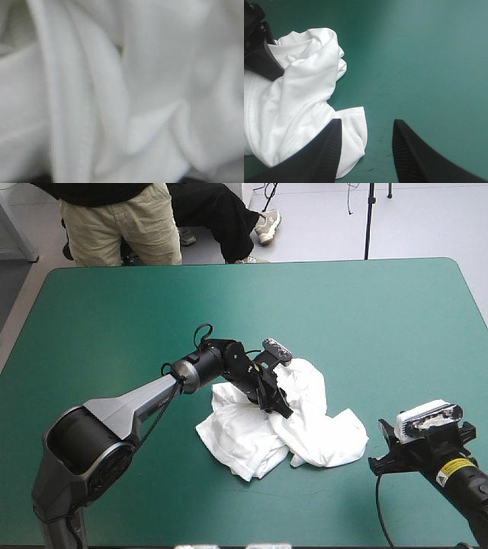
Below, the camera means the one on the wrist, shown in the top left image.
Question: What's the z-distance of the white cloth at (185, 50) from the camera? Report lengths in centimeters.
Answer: 11.3 cm

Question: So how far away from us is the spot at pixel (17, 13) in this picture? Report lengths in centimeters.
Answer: 11.4 cm

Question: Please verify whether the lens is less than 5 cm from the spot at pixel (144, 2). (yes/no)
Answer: No

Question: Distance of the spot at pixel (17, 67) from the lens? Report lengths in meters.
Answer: 0.107 m

